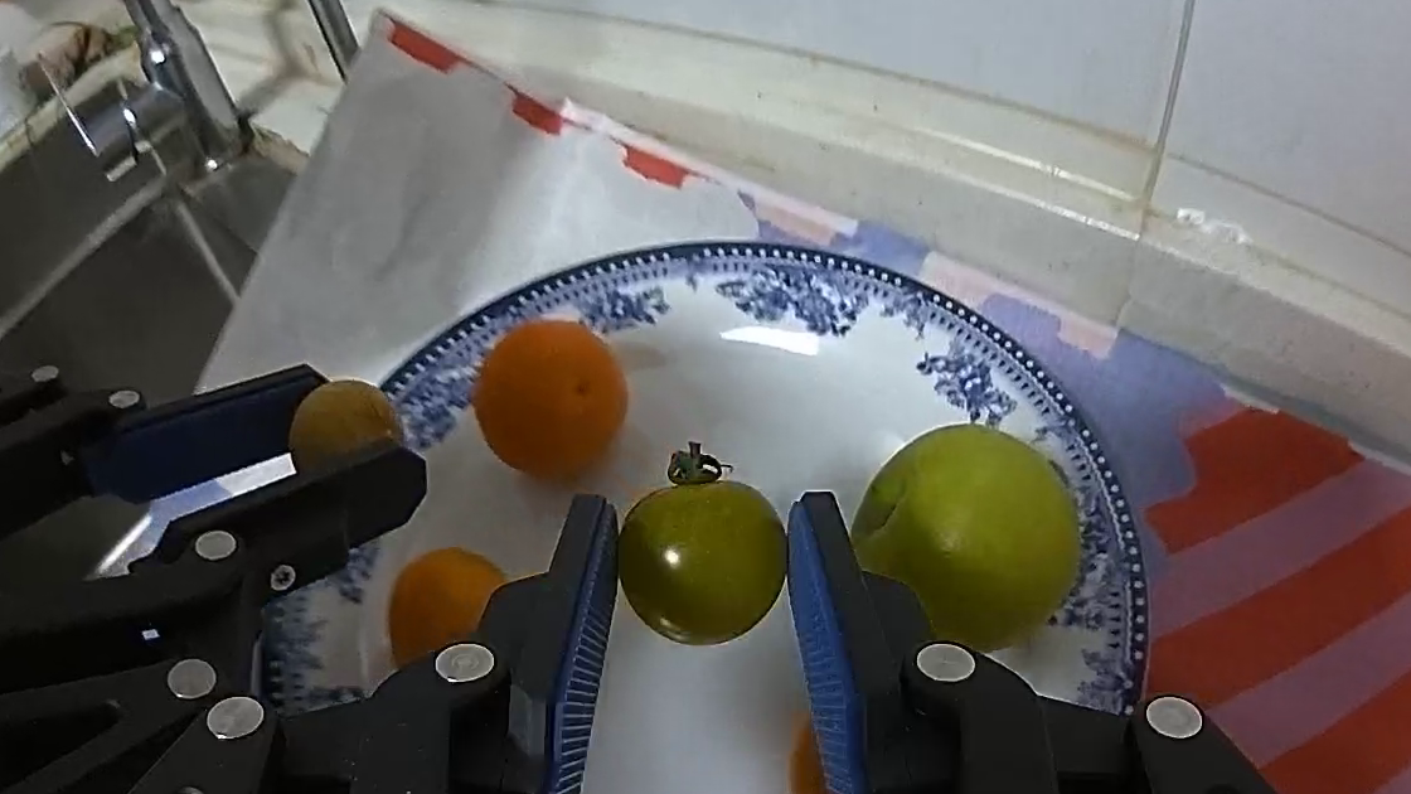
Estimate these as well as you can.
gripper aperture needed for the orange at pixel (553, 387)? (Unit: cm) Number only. 3.8
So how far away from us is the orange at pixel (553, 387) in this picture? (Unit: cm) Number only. 18.8
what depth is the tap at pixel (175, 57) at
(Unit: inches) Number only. 14.6
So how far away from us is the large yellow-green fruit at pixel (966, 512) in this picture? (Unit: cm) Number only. 13.5
